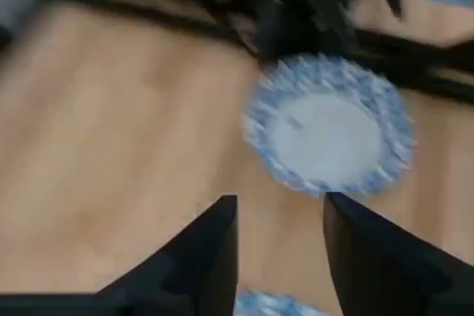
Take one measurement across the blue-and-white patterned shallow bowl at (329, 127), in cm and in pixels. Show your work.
True size: about 18.6 cm
Edges: (245, 124), (411, 124)
Size in pixels = 411 - 245 = 166 px
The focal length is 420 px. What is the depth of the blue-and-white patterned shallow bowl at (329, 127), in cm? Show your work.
Distance from the camera = focal length * true size / size in pixels = 420 * 18.6 / 166 = 47.1 cm
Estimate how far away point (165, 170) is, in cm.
47.7
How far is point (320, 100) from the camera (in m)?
0.518
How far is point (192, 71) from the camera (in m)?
0.556
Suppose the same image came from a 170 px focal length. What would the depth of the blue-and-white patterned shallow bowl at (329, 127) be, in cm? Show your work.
Distance from the camera = focal length * true size / size in pixels = 170 * 18.6 / 166 = 19.0 cm
